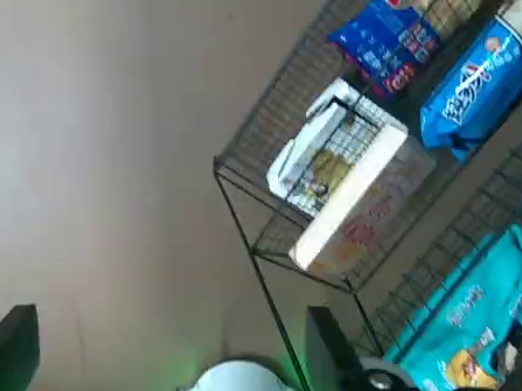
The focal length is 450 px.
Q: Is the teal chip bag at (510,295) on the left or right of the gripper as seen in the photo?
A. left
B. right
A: B
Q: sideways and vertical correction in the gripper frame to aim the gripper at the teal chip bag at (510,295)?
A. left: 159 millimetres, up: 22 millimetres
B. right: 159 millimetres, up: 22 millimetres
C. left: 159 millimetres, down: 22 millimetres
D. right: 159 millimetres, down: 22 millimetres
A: D
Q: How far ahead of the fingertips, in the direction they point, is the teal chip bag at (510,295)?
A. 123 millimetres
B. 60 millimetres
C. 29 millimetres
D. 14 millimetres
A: B
